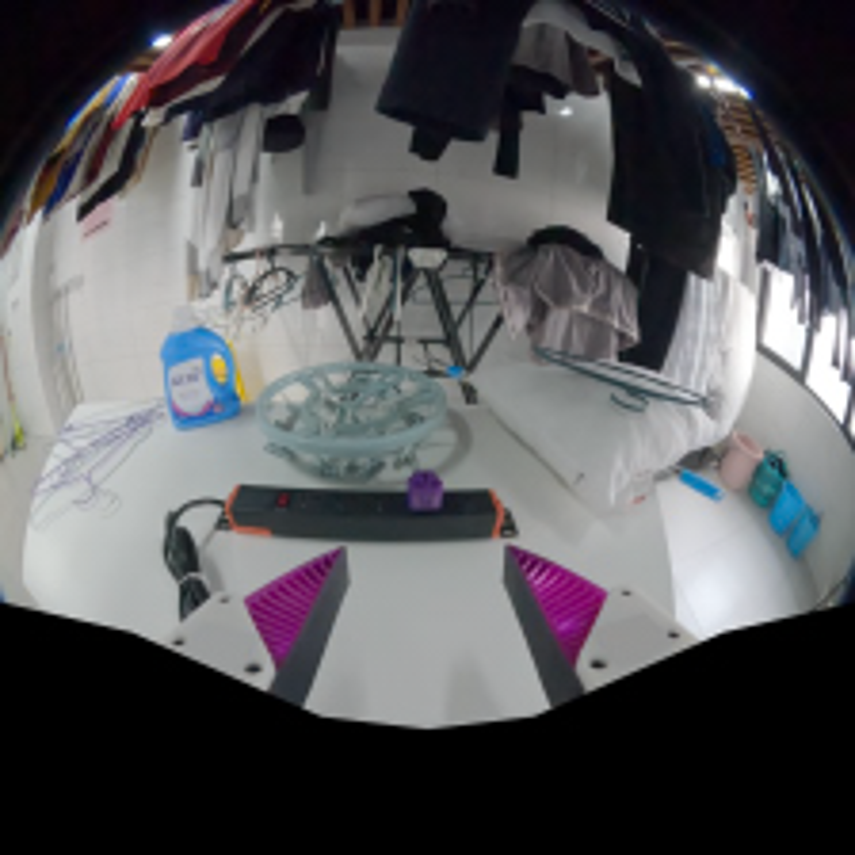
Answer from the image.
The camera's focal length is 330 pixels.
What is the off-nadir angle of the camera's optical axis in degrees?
About 60 degrees.
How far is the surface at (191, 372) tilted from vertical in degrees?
About 4 degrees.
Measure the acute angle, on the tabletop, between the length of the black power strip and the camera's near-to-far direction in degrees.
About 81 degrees.
